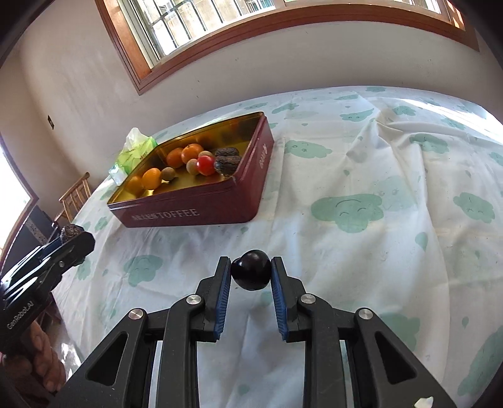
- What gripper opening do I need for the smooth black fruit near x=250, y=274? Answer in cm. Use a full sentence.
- In reality, the smooth black fruit near x=250, y=274 is 2.5 cm wide.
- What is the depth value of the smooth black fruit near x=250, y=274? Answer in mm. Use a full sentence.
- Relative to the camera, the smooth black fruit near x=250, y=274 sits at a depth of 109 mm.
